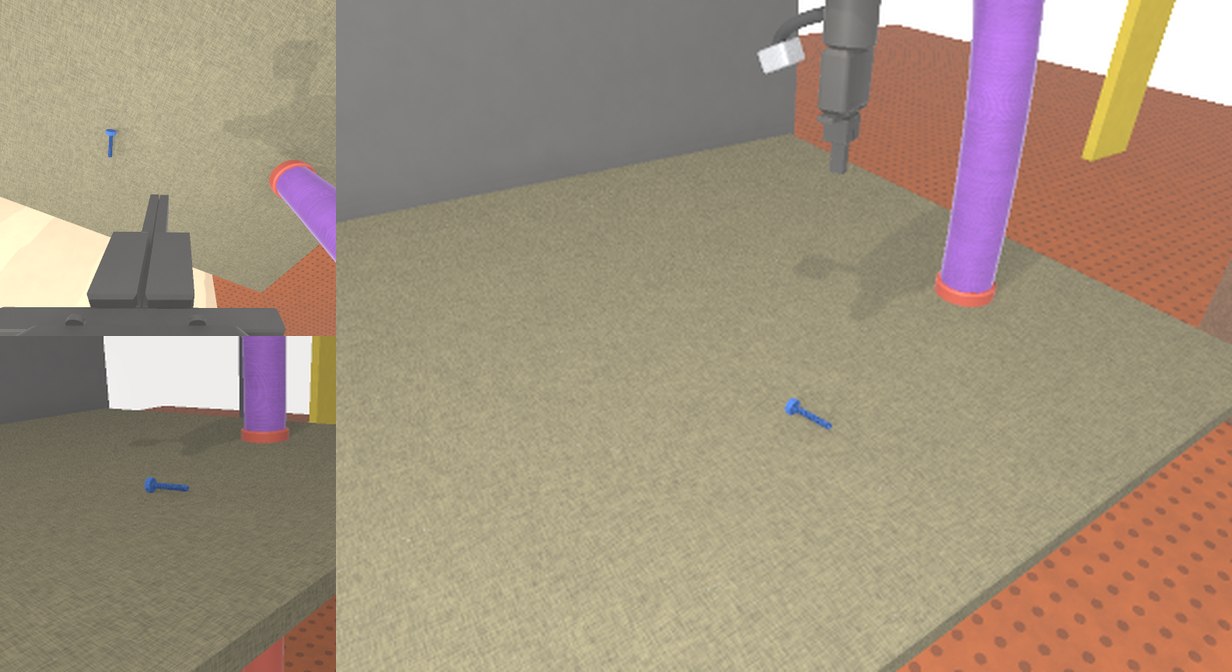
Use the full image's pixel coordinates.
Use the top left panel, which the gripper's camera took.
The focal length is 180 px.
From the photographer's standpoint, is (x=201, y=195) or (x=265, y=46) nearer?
(x=265, y=46)

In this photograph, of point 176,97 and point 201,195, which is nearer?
point 176,97

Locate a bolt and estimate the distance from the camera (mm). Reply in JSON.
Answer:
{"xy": [110, 140], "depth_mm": 351}

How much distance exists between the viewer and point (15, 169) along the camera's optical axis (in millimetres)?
414

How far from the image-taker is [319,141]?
328mm

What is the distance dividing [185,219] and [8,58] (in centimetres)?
46.9

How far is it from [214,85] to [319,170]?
0.968ft

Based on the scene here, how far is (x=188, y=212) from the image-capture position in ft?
1.42

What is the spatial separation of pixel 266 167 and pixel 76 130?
401 mm

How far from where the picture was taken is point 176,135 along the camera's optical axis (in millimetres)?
347

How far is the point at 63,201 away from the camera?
0.45m

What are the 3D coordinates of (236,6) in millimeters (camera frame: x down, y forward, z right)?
(-247, 248, 105)

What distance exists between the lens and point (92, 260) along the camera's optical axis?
68.0 centimetres

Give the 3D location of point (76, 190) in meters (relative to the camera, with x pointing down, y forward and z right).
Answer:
(0.053, 0.429, -0.210)

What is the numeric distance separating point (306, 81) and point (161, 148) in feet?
0.95

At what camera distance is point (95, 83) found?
317mm

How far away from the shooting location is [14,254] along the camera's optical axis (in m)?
0.60
